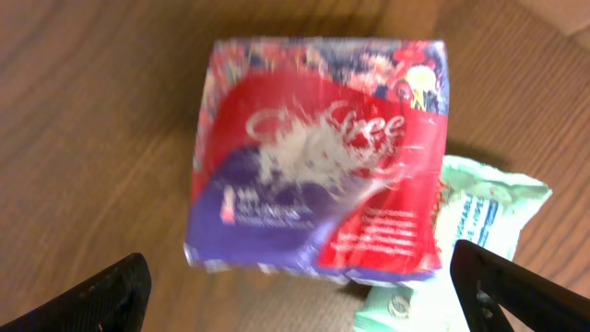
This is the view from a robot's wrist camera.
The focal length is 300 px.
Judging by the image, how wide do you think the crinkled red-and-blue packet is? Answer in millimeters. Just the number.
124
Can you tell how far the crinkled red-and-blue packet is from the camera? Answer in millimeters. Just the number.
147
